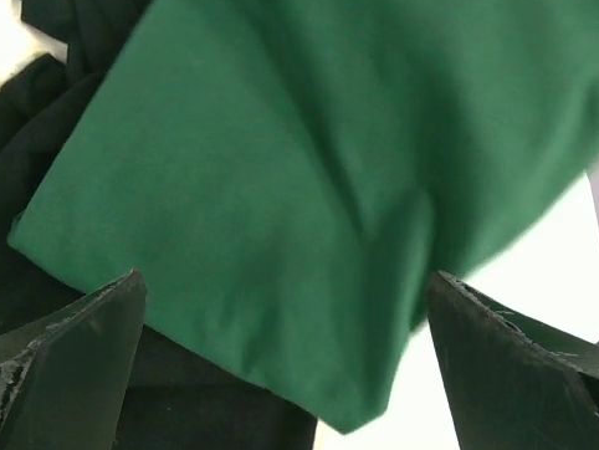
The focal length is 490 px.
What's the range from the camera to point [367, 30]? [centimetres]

18.7 cm

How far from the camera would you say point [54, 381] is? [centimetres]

9.2 cm

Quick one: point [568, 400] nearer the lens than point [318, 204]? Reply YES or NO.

YES

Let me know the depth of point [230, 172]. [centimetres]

19.7 cm

